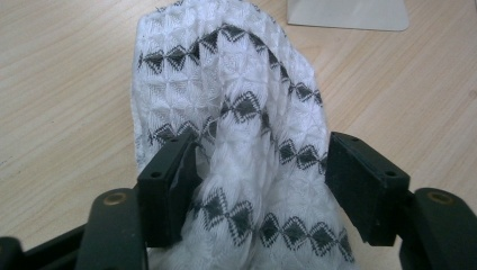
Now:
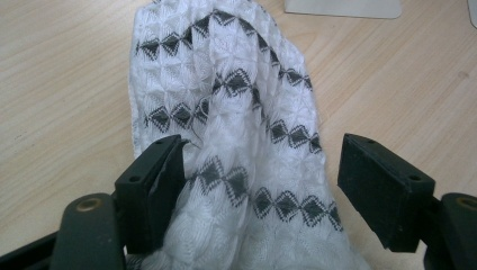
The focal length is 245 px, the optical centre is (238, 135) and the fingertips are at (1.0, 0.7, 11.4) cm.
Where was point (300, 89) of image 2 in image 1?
[310, 105]
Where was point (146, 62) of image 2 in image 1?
[150, 76]
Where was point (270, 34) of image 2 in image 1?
[280, 47]
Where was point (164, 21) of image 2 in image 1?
[169, 33]
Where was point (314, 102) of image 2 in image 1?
[324, 119]
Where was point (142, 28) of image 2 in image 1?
[145, 39]
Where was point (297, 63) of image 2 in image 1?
[307, 76]
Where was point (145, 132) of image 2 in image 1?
[150, 150]
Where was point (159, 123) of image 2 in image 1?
[164, 141]
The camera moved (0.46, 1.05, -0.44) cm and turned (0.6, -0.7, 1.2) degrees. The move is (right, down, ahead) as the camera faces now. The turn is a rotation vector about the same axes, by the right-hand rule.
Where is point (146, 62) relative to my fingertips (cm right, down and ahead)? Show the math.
Match in image 1: (150, 76)
Lens distortion: small
With the camera's turn undone = (150, 76) rotated by (-0.6, 0.7, -1.2) degrees = (152, 81)
Shift in y = 81 − 62 = 19 px
Pixels from centre = 81 − 135 = -54 px
Depth = (focal length × move down − pixels from centre × move ahead) ÷ shift = (245 × 1.05 − (-54) × (-0.44)) ÷ 19 = (257.25 − 23.76) ÷ 19 = 233.49 ÷ 19 = 12.3 cm
Right of the camera = (x − centre x) × depth ÷ focal length = (146 − 238) × 12.3 ÷ 245 = -4.6 cm
Down from the camera = (y − centre y) × depth ÷ focal length = (62 − 135) × 12.3 ÷ 245 = -3.7 cm
Offset = (right, down, depth) − fingertips = (-4.6, -3.7, 12.3) − (1.0, 0.7, 11.4) = (-5.6, -4.4, 0.9) cm
If I closed now, would that point be between the fingertips? no
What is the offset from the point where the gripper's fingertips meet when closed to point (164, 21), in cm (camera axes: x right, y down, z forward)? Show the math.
Match in image 1: (169, 33)
Lens distortion: small
With the camera's turn undone = (169, 33) rotated by (-0.6, 0.7, -1.2) degrees = (170, 38)
Shift in y = 38 − 21 = 17 px
Pixels from centre = 38 − 135 = -97 px
Depth = (focal length × move down − pixels from centre × move ahead) ÷ shift = (245 × 1.05 − (-97) × (-0.44)) ÷ 17 = (257.25 − 42.68) ÷ 17 = 214.57 ÷ 17 = 12.6 cm
Right of the camera = (x − centre x) × depth ÷ focal length = (164 − 238) × 12.6 ÷ 245 = -3.8 cm
Down from the camera = (y − centre y) × depth ÷ focal length = (21 − 135) × 12.6 ÷ 245 = -5.9 cm
Offset = (right, down, depth) − fingertips = (-3.8, -5.9, 12.6) − (1.0, 0.7, 11.4) = (-4.8, -6.6, 1.2) cm
If I closed now, would that point be between the fingertips? no
